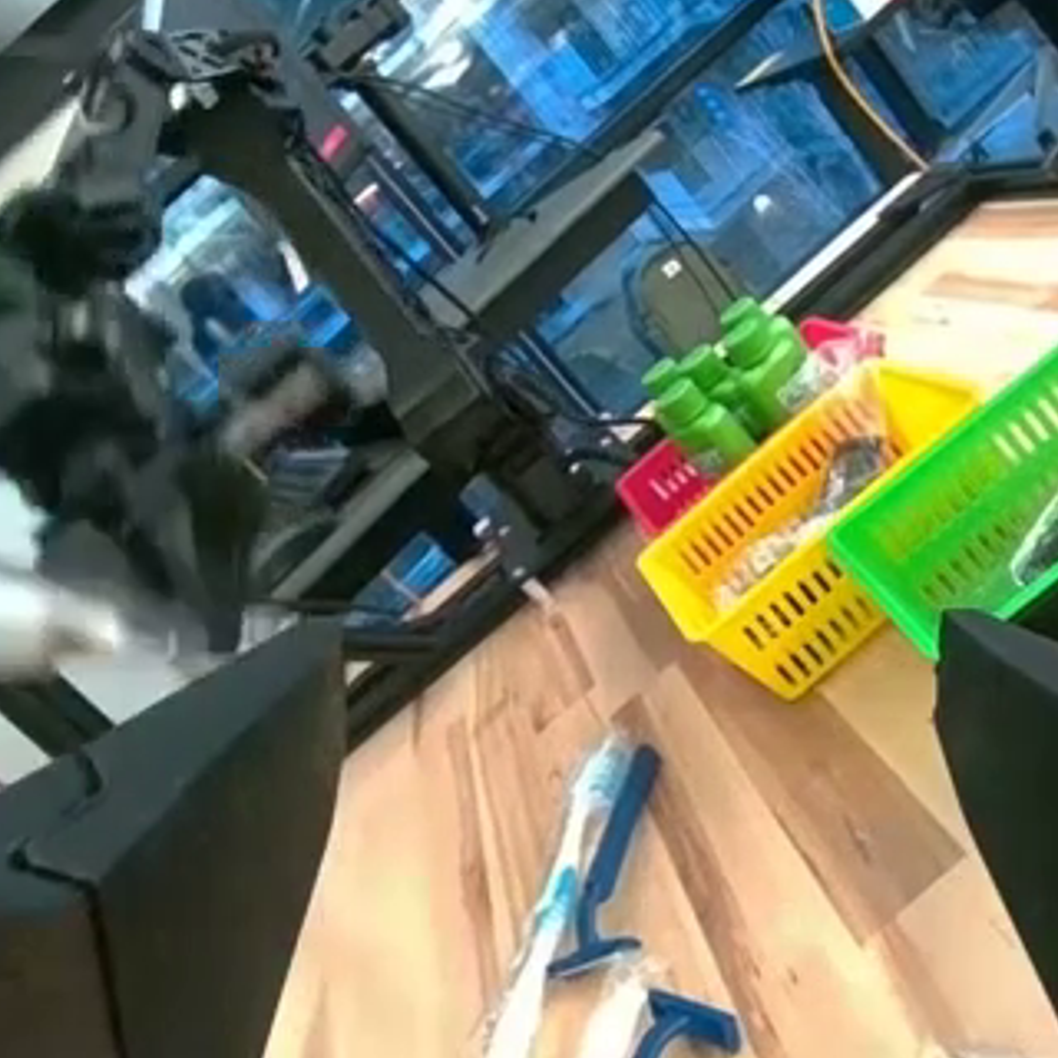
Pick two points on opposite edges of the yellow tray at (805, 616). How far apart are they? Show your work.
Physical size ≈ 15.1 cm
Edge pixels: (703, 641), (977, 397)
Size in the image = sqrt((977 - 703)^2 + (641 - 397)^2) = 367 px
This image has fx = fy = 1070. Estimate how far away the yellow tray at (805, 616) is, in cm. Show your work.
Depth = focal length * physical size / size in the image = 1070 * 15.1 / 367 = 44.0 cm
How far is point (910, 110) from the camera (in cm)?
339.5
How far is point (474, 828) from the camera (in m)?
0.554
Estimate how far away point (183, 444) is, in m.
0.413
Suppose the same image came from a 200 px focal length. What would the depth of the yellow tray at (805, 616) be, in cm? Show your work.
Depth = focal length * physical size / size in the image = 200 * 15.1 / 367 = 8.2 cm
